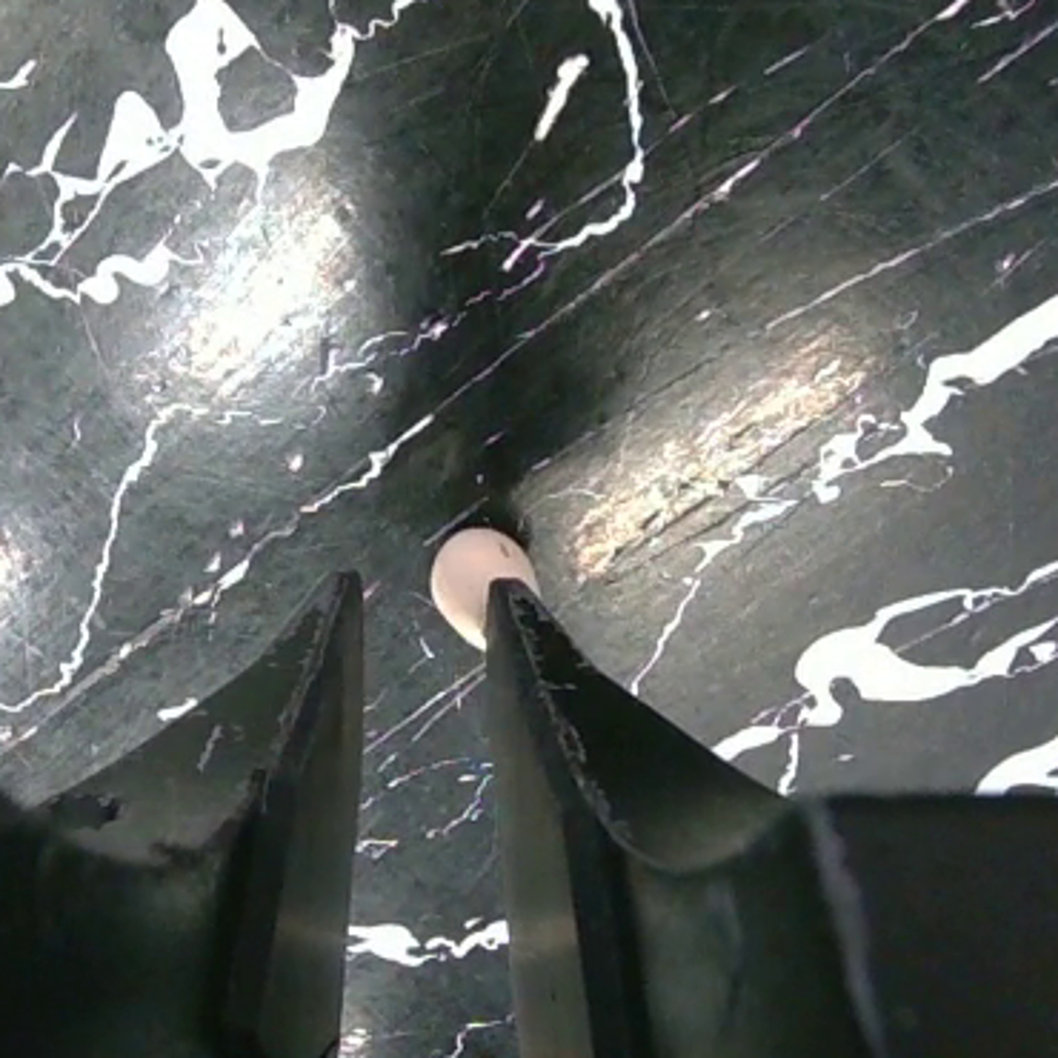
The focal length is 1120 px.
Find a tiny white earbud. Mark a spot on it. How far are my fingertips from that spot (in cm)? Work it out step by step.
Where the fingertips would meet: pixel (418, 590), depth ≈ 14.9 cm
Tiny white earbud: pixel (473, 559), depth ≈ 16.2 cm
Ahead = object depth − fingertip depth = 16.2 − 14.9 = 1.3 cm
Right of the fingertips ≈ 0.8 cm
Down from the fingertips ≈ -0.3 cm
Straight-line distance = √(ahead² + right² + down²) = √(1.3² + 0.8² + (-0.3)²) = 1.6 cm
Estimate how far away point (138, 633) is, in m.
0.179
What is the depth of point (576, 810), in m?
0.071
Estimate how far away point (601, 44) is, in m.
0.134
